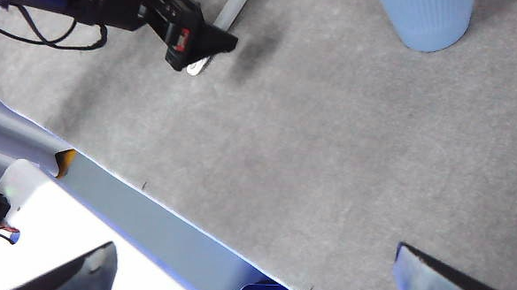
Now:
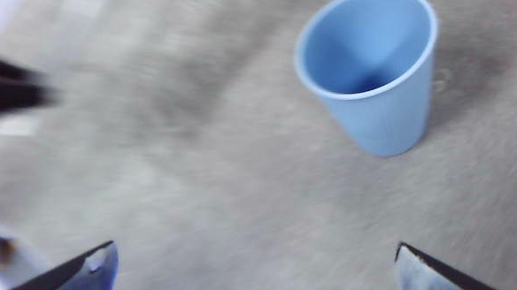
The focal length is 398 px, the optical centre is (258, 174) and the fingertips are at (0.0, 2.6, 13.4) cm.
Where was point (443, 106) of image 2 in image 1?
[487, 2]
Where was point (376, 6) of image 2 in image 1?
out of view
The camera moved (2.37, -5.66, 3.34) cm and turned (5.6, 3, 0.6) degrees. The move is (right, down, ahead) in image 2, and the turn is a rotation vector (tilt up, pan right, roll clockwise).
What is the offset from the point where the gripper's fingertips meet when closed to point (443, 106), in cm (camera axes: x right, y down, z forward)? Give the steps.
Match in image 1: (487, 2)
Lens distortion: small
With the camera's turn undone = (487, 2) rotated by (-5.6, -3, -0.6) degrees = (451, 48)
Disparity in y = 48 − 106 = -58 px
Pixels from centre = 48 − 174 = -126 px
Depth = (focal length × move down − pixels from centre × move ahead) ÷ disparity = (398 × (-5.66) − (-126) × 3.34) ÷ (-58) = (-2252.68 − (-420.84)) ÷ (-58) = -1831.84 ÷ (-58) = 31.6 cm
Right of the camera ≈ 14.5 cm
Down from the camera ≈ -5.4 cm
From the fingertips = (right, down, depth) − fingertips = (14.5, -5.4, 31.6) − (0.0, 2.6, 13.4) = (14.5, -8.0, 18.2) cm
Between the fingers? no
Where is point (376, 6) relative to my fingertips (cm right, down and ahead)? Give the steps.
Match in image 1: out of view, so can't triangulate
Depth ≈ 25.8 cm
Right of the camera = (x − centre x) × depth ÷ focal length = (376 − 258) × 25.8 ÷ 398 = 7.6 cm
Down from the camera = (y − centre y) × depth ÷ focal length = (6 − 174) × 25.8 ÷ 398 = -10.9 cm
From the fingertips = (right, down, depth) − fingertips = (7.6, -10.9, 25.8) − (0.0, 2.6, 13.4) = (7.6, -13.5, 12.4) cm
Between the fingers? no
